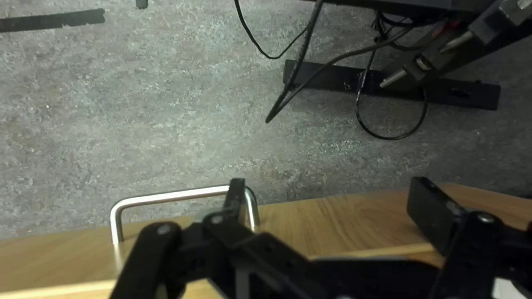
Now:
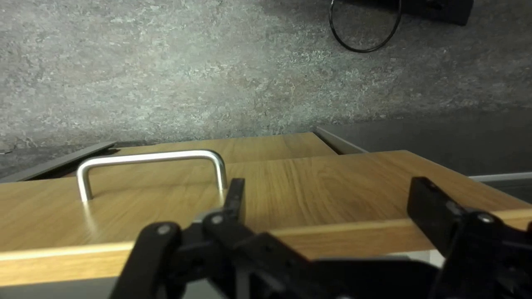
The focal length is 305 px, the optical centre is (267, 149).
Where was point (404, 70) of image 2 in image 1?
[438, 154]
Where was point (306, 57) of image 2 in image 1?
[335, 147]
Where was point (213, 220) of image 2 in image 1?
on the gripper
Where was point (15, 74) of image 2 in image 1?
[66, 178]
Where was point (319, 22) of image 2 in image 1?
[346, 114]
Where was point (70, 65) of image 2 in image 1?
[115, 168]
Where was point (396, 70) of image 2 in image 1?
[429, 154]
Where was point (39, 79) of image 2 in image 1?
[86, 182]
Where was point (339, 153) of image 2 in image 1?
hidden
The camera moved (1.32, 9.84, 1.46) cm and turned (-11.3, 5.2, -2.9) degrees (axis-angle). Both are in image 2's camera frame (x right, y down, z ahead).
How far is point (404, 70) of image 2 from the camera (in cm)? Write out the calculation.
Match in image 1: (438, 154)
Lens distortion: small
Without the rotation = (438, 154) rotated by (11.3, -5.2, 2.9) degrees = (406, 102)
Shift in y = 102 - 70 = 32 px
Pixels from centre = 102 - 149 = -47 px
Depth = (focal length × move down - pixels from centre × move ahead) / shift = (305 × 9.84 - (-47) × 1.46) / 32 = (3001.2 - (-68.62)) / 32 = 3069.82 / 32 = 95.9 cm
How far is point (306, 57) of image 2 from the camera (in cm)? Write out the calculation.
Match in image 1: (335, 147)
Lens distortion: small
Without the rotation = (335, 147) rotated by (11.3, -5.2, 2.9) degrees = (309, 89)
Shift in y = 89 - 57 = 32 px
Pixels from centre = 89 - 149 = -60 px
Depth = (focal length × move down - pixels from centre × move ahead) / shift = (305 × 9.84 - (-60) × 1.46) / 32 = (3001.2 - (-87.6)) / 32 = 3088.8 / 32 = 96.5 cm
